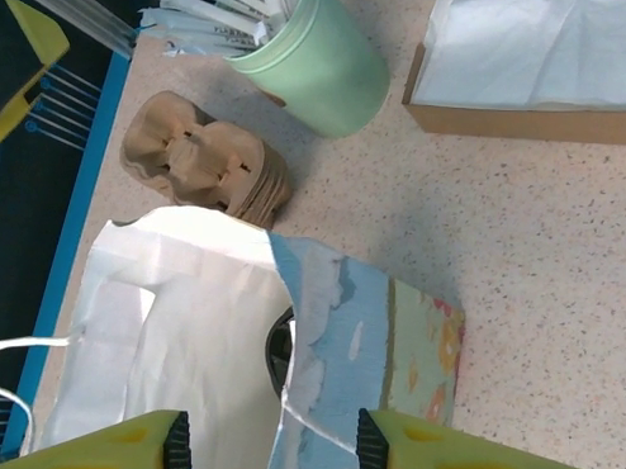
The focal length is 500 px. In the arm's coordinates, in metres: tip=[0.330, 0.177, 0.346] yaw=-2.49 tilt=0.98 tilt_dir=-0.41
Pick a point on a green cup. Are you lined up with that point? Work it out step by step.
Green cup: pixel (321, 70)
Where the gripper would land, going straight down: (549, 430)
Error right in the picture ≈ -0.109 m
Error up in the picture ≈ 0.296 m
Picture right, in the arm's axes = (cos(yaw), sin(yaw)) = (cos(-2.49), sin(-2.49)) = (-0.795, -0.606)
Picture up, in the arm's axes = (-sin(yaw), cos(yaw)) = (0.606, -0.795)
Move = error right × picture right + error up × picture up = -0.109 × (-0.795, -0.606) + 0.296 × (0.606, -0.795) = (0.266, -0.169) m
Target = tip + move = (0.330, 0.177) + (0.266, -0.169) = (0.596, 0.008) m
Distance to move = √(0.266² + (-0.169)²) = 0.315 m
Lined up (within 0.02 m)? 0.315 ≥ 0.02, so no
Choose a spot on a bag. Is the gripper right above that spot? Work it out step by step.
Bag: pixel (189, 288)
Where the gripper would land, going straight down: (549, 430)
Error right in the picture ≈ -0.166 m
Error up in the picture ≈ 0.089 m
Picture right, in the arm's axes = (cos(yaw), sin(yaw)) = (cos(-2.49), sin(-2.49)) = (-0.795, -0.606)
Picture up, in the arm's axes = (-sin(yaw), cos(yaw)) = (0.606, -0.795)
Move = error right × picture right + error up × picture up = -0.166 × (-0.795, -0.606) + 0.089 × (0.606, -0.795) = (0.186, 0.030) m
Target = tip + move = (0.330, 0.177) + (0.186, 0.030) = (0.516, 0.207) m
Distance to move = √(0.186² + 0.030²) = 0.188 m
Lined up (within 0.02 m)? 0.188 ≥ 0.02, so no
